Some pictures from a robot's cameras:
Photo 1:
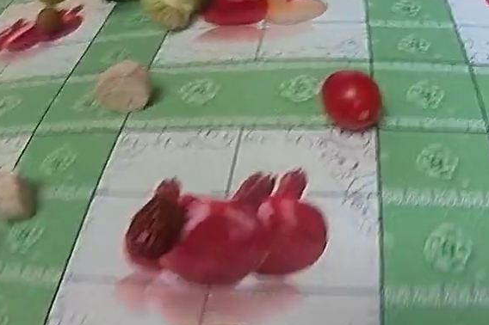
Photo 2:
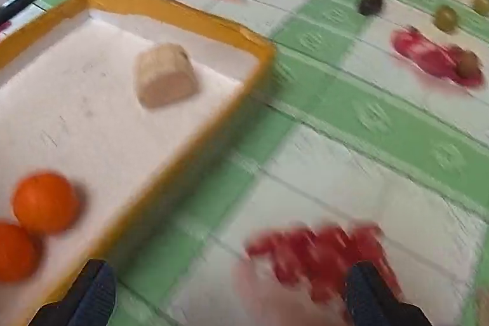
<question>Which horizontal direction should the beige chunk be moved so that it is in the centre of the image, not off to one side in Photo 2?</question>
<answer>right</answer>
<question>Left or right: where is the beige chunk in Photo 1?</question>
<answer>left</answer>
